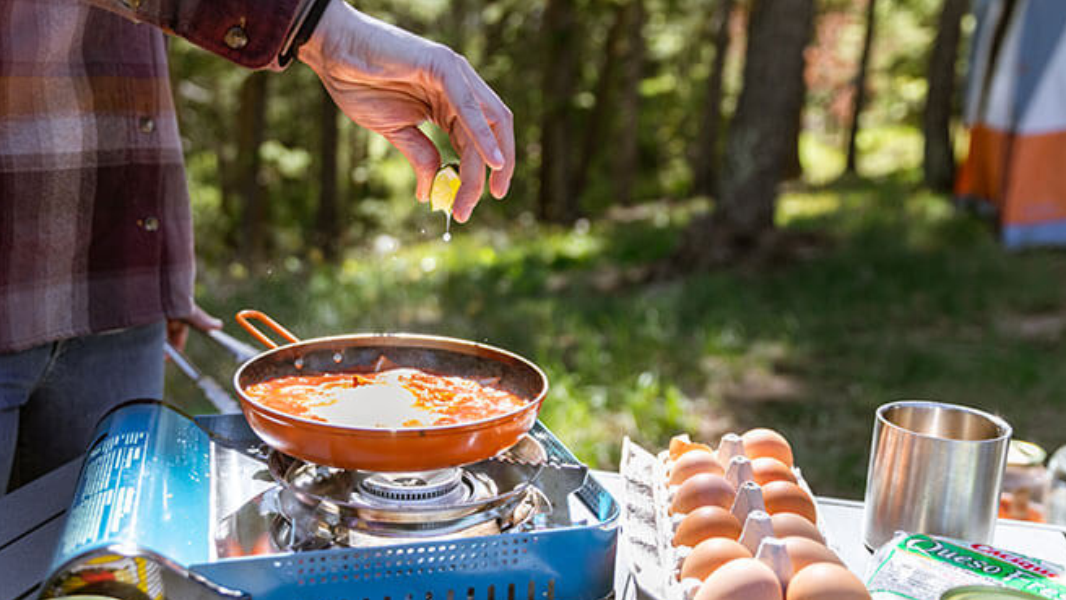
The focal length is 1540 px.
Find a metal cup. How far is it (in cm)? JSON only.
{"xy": [935, 472], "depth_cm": 87.4}
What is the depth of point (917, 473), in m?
0.877
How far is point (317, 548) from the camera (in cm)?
75.5
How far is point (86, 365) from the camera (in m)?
0.985
